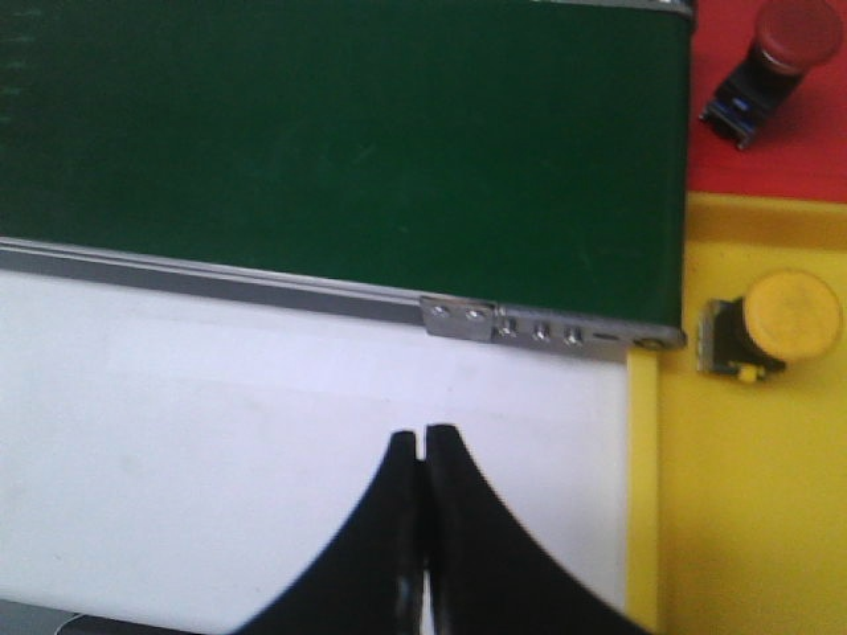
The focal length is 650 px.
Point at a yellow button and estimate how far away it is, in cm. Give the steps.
Position in the image: (792, 311)
Edges: (782, 272), (803, 358)
Apparent size = √((803 - 782)² + (358 - 272)²) = 89 px
True size ≈ 3.5 cm
Depth = focal length · true size / apparent size = 650 · 3.5 / 89 = 25.6 cm
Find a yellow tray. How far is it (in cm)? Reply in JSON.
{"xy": [748, 483], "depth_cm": 31.7}
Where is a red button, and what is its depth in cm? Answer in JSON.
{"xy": [798, 32], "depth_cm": 29.2}
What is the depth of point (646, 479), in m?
0.296
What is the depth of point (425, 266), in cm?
28.4
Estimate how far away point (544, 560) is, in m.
0.074
